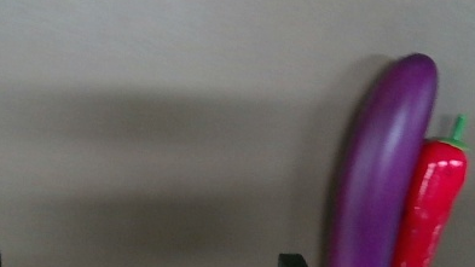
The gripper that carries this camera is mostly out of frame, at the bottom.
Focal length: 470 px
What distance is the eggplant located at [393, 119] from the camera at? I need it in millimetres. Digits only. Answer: 275
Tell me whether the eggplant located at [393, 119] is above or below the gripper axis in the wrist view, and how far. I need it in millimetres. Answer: up 32
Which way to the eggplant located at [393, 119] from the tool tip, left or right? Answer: right
